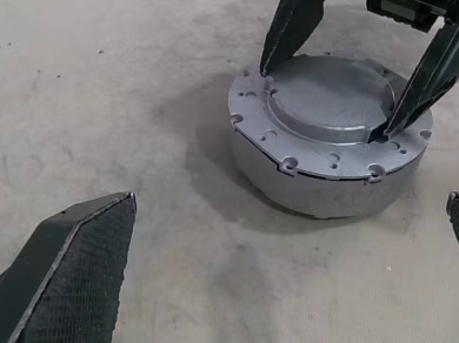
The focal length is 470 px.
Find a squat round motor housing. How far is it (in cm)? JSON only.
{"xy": [305, 119], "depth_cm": 19.5}
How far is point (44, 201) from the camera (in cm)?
21.0
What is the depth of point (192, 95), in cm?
26.3
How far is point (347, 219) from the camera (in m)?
0.21
